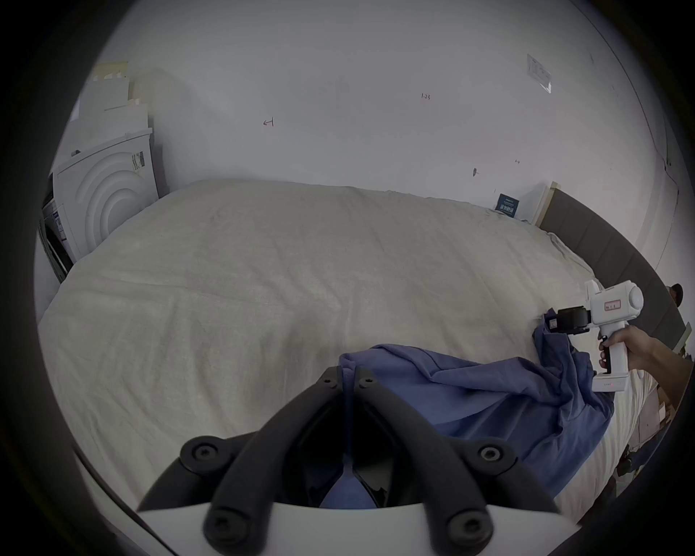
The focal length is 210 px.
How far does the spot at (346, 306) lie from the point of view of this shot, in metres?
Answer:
0.279 metres
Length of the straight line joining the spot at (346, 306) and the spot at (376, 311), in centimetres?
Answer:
4.1 centimetres
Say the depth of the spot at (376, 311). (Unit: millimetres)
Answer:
279 millimetres
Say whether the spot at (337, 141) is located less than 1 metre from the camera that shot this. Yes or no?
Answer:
yes
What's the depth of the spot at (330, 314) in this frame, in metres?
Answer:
0.266 metres
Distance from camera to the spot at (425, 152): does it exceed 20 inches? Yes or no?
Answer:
yes
